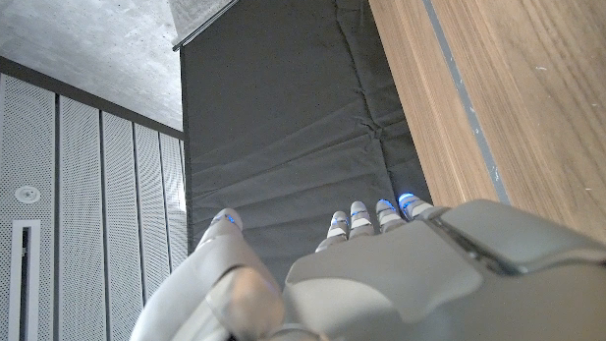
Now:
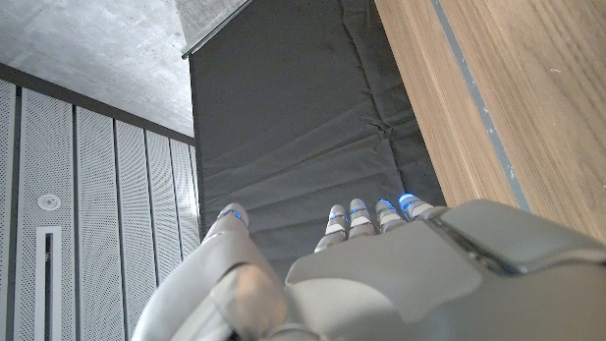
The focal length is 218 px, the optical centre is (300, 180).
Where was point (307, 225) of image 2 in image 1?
[298, 224]
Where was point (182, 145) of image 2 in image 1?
[172, 140]
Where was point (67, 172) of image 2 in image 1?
[48, 163]
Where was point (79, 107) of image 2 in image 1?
[62, 96]
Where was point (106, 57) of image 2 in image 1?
[92, 45]
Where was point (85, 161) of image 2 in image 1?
[68, 153]
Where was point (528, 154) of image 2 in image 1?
[513, 156]
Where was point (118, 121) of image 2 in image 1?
[105, 112]
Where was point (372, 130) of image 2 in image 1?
[363, 130]
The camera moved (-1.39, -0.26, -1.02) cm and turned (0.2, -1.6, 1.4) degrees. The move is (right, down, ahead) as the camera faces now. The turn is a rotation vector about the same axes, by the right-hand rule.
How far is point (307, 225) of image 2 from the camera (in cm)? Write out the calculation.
Match in image 1: (298, 224)
Lens distortion: small
Without the rotation = (298, 224) rotated by (-0.2, 1.6, -1.4) degrees = (305, 225)
Shift in x = 305 - 307 = -2 px, too small to triangulate
Depth by eye ≈ 71.8 cm
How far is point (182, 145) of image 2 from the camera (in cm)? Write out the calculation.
Match in image 1: (172, 140)
Lens distortion: small
Without the rotation = (172, 140) rotated by (-0.2, 1.6, -1.4) degrees = (179, 144)
Shift in x = 179 - 182 = -3 px, too small to triangulate
Depth by eye ≈ 185.3 cm
